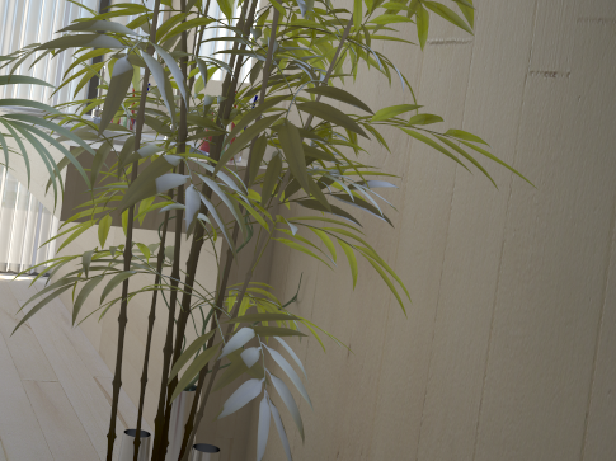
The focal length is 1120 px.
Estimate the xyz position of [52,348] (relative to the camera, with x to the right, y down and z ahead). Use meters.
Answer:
(-0.88, 0.41, 3.87)

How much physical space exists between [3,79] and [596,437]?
0.92 meters

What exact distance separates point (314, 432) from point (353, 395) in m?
0.21

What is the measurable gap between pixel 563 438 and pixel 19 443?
164 cm

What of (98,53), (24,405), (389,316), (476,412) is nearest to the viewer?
(98,53)

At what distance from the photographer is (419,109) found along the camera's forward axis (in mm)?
2117

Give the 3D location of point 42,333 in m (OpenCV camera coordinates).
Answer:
(-0.96, 0.37, 4.07)

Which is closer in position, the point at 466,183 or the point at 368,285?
the point at 466,183

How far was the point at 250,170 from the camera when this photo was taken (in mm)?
1424

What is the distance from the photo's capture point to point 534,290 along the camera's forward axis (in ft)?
5.68

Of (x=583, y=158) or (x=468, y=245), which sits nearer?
(x=583, y=158)

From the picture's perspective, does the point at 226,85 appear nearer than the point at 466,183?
Yes

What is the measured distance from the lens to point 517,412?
1.75 m

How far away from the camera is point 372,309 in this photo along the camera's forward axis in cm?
223

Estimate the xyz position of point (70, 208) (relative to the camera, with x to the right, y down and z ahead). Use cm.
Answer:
(-55, -5, 258)

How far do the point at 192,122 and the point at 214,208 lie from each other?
26 centimetres

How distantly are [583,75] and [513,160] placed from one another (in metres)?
0.21

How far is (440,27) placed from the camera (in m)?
2.07

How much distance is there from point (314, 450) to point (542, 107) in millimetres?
1013

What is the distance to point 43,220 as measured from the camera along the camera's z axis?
5.06 metres

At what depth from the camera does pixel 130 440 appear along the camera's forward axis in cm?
262

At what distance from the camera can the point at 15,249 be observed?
502 centimetres

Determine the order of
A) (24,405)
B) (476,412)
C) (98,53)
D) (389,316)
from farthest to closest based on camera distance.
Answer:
(24,405) > (389,316) > (476,412) > (98,53)
